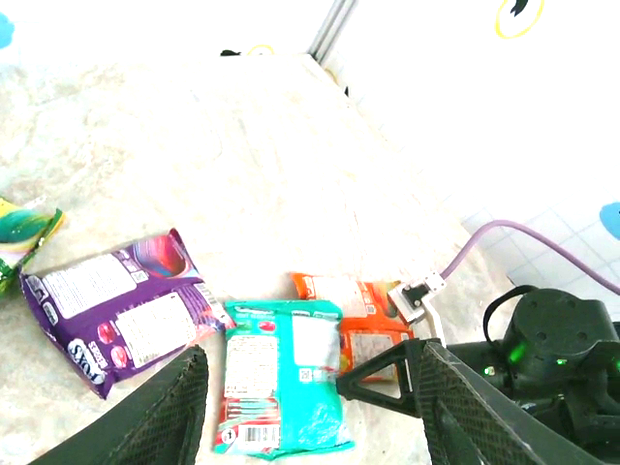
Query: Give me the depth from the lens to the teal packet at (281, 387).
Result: 36.5 centimetres
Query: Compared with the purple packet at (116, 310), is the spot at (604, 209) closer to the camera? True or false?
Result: false
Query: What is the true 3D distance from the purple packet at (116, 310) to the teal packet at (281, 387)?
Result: 16.6 centimetres
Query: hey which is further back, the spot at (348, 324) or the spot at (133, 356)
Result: the spot at (348, 324)
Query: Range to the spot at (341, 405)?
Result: 38.2 centimetres
